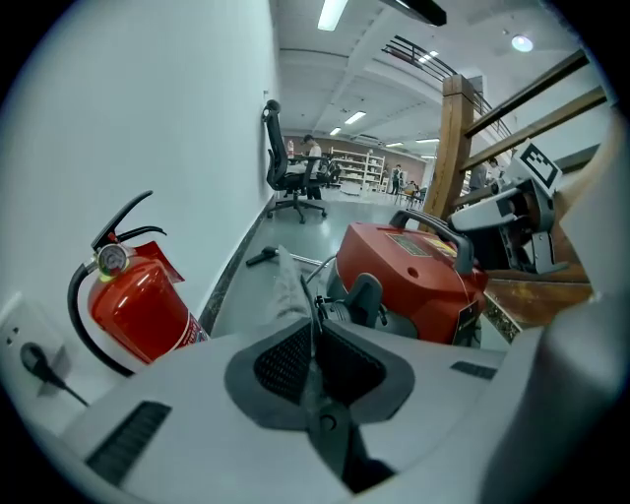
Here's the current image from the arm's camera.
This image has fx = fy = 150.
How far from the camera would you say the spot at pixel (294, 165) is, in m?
1.294 meters
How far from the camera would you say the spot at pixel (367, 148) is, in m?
4.914 meters
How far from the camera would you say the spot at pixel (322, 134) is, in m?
4.954 meters
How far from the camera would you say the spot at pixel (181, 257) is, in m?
0.333 meters
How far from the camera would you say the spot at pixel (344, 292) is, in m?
0.181 meters
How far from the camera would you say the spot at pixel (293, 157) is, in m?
1.579 meters
